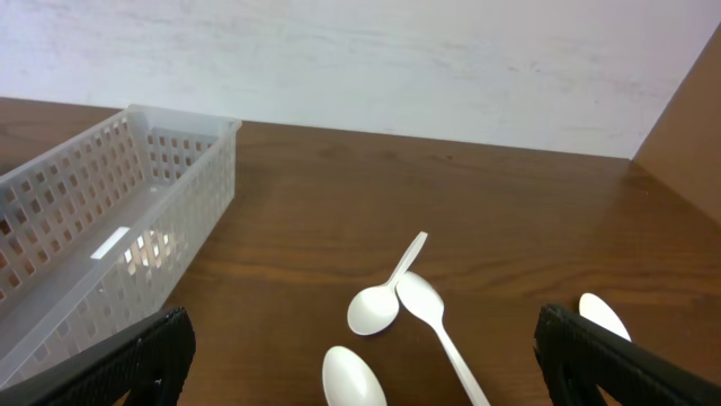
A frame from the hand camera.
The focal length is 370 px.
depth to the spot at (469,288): 34.6cm
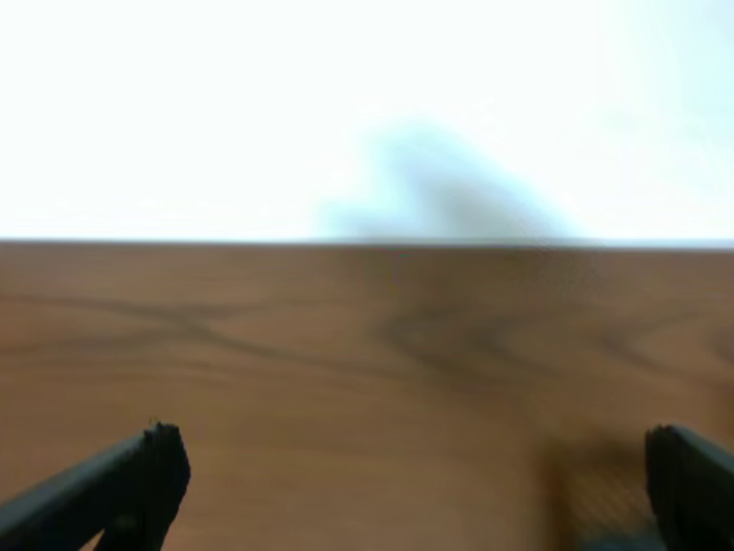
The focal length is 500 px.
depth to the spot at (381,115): 38.3cm
